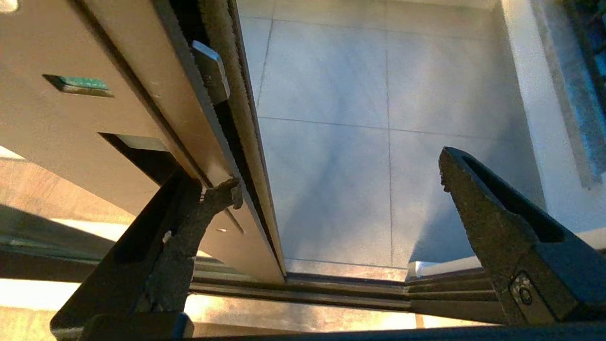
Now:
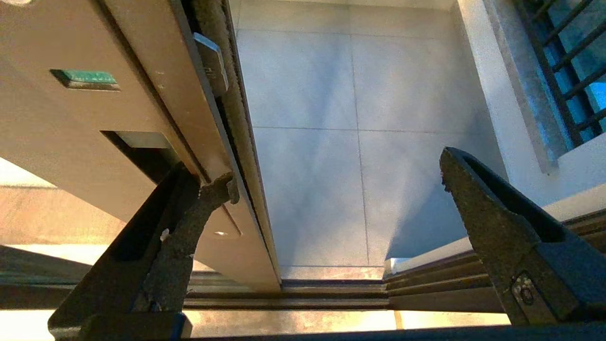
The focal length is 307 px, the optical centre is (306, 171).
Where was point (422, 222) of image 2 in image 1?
[448, 227]
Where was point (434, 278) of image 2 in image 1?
[466, 287]
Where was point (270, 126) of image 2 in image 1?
[300, 120]
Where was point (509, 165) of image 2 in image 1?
[545, 176]
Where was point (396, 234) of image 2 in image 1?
[421, 238]
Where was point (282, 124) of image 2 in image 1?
[313, 119]
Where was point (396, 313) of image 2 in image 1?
[417, 317]
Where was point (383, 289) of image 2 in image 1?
[405, 291]
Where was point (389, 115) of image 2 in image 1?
[422, 116]
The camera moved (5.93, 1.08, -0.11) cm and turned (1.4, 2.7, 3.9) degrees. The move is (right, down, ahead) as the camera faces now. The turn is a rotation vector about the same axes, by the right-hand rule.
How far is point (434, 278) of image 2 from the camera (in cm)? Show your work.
Same point in image 1: (466, 287)
Lens distortion: small
Without the rotation = (466, 287) rotated by (-1.4, -2.7, -3.9) degrees = (457, 282)
Parallax in x = 457 - 434 = 23 px
Pixels from centre = 457 - 306 = 151 px
Depth = (focal length * move right - pixels from centre * move ahead) / parallax = (307 * 5.93 - 151 * (-0.11)) / 23 = (1820.51 - (-16.61)) / 23 = 1837.12 / 23 = 79.9 cm
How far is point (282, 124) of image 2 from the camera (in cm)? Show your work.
Same point in image 1: (313, 119)
Lens distortion: small
Without the rotation = (313, 119) rotated by (-1.4, -2.7, -3.9) degrees = (295, 127)
Parallax in x = 295 - 282 = 13 px
Pixels from centre = 295 - 306 = -11 px
Depth = (focal length * move right - pixels from centre * move ahead) / parallax = (307 * 5.93 - (-11) * (-0.11)) / 13 = (1820.51 - 1.21) / 13 = 1819.3 / 13 = 139.9 cm
